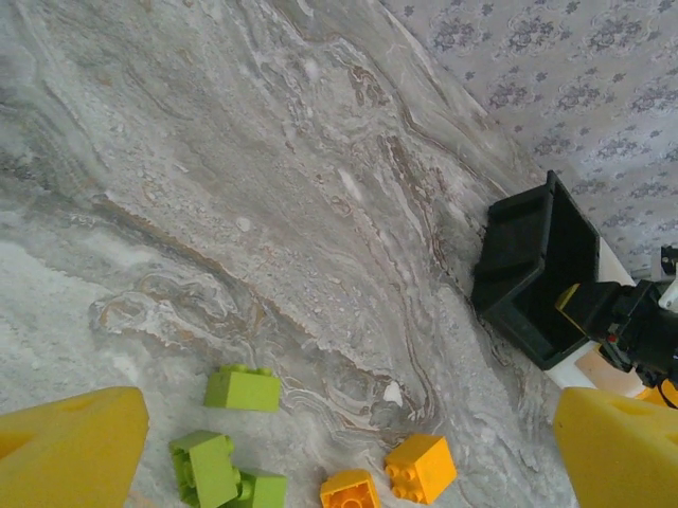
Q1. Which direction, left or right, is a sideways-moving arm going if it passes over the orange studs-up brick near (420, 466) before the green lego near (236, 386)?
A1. left

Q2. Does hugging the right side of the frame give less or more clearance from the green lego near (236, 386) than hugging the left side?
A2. more

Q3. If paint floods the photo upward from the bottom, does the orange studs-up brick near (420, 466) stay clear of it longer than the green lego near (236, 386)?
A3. no

